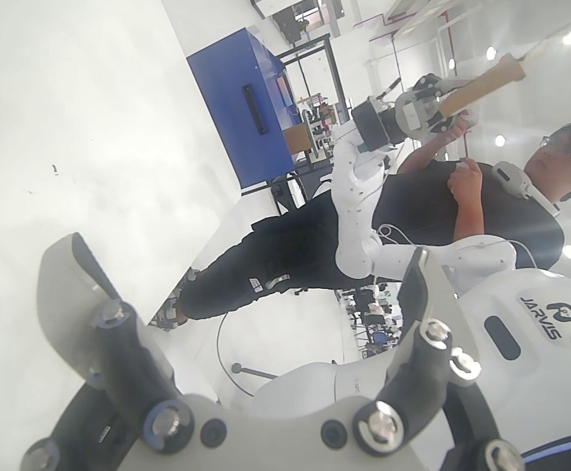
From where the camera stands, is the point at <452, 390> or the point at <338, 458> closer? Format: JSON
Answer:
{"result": "point at <338, 458>"}
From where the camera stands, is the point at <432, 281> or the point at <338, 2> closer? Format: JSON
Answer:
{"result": "point at <432, 281>"}
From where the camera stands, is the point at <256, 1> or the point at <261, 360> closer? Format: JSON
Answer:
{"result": "point at <261, 360>"}
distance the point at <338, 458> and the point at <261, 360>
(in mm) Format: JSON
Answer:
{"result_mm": 2279}
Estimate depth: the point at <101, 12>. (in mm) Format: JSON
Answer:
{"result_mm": 423}
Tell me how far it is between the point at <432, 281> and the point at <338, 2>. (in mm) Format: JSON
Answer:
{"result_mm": 7949}
